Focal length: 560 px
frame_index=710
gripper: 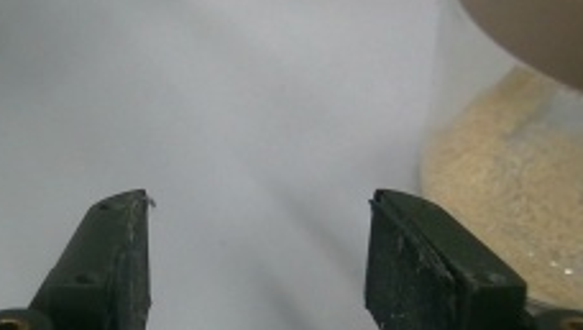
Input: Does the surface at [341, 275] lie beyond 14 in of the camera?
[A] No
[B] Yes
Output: [A]
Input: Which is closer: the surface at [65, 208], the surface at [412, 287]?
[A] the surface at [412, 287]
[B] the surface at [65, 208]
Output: [A]
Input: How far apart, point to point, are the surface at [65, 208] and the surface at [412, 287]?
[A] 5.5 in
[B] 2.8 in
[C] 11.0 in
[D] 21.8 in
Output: [A]
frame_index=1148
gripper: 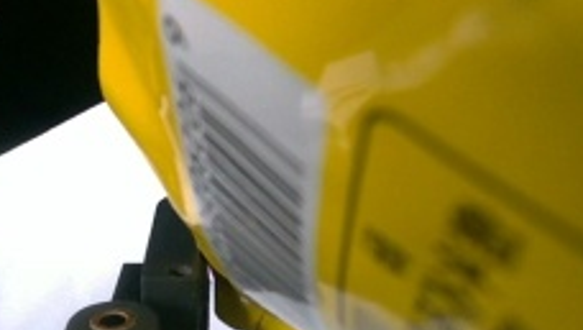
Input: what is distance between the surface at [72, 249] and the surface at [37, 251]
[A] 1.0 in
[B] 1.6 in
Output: [A]
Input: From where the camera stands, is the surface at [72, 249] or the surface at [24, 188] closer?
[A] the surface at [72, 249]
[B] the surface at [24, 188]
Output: [A]
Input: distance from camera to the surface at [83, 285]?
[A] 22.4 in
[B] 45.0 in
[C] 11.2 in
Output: [C]
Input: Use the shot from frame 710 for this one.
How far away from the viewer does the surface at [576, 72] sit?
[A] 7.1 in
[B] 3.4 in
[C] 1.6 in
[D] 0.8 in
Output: [B]
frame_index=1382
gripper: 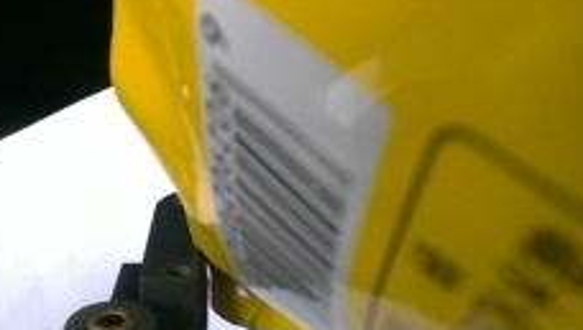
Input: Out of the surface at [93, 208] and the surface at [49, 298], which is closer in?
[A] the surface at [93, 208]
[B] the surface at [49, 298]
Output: [B]
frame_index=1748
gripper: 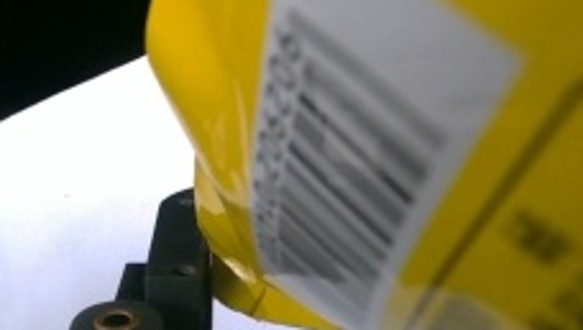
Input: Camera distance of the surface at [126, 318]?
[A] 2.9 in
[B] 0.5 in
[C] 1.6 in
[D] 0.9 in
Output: [A]
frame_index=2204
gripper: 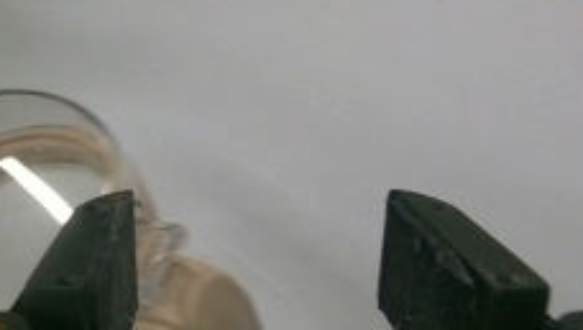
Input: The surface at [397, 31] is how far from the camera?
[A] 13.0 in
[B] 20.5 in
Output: [A]
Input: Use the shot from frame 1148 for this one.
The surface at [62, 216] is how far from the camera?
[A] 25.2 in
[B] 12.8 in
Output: [B]
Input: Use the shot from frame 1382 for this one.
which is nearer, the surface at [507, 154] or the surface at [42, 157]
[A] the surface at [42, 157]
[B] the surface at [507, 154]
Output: [B]
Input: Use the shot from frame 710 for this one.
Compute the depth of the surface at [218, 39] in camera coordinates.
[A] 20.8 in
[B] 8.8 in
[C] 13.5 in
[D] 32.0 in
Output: [B]
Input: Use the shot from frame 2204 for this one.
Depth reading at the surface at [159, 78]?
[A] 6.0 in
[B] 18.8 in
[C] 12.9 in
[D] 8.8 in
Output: [C]
